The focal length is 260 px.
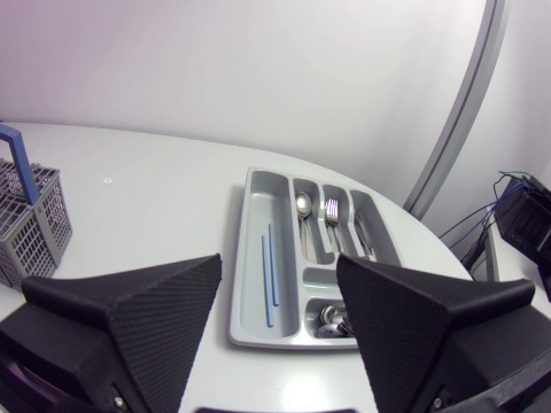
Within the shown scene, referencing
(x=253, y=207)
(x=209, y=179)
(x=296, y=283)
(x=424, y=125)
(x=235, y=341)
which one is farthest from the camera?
(x=424, y=125)

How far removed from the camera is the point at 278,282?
38.1 centimetres

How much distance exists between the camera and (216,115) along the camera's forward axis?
693 millimetres

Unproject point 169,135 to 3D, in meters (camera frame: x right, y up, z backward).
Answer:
(-0.316, 0.206, -0.710)

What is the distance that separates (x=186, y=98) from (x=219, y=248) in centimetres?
46.4

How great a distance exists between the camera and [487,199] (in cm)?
96.6

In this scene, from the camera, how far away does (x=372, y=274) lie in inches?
3.10

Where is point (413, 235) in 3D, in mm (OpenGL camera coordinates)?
(340, -76, -579)

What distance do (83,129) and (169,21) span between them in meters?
0.409

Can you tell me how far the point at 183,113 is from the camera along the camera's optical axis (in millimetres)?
676

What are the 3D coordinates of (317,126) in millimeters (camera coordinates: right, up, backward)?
(125, 239, -751)

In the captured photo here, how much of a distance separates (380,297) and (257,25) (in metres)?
0.692

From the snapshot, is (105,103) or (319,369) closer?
(319,369)

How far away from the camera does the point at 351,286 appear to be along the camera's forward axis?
9.5 cm

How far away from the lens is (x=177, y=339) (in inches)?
2.73

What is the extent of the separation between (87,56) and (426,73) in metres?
1.042

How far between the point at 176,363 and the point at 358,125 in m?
0.809

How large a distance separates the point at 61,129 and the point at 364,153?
0.998 meters

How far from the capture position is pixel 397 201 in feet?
3.161

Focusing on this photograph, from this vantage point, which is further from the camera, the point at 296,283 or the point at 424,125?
the point at 424,125

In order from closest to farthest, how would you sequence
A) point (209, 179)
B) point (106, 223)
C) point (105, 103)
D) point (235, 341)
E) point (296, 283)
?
point (235, 341) → point (296, 283) → point (106, 223) → point (209, 179) → point (105, 103)

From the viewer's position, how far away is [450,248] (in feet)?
3.554
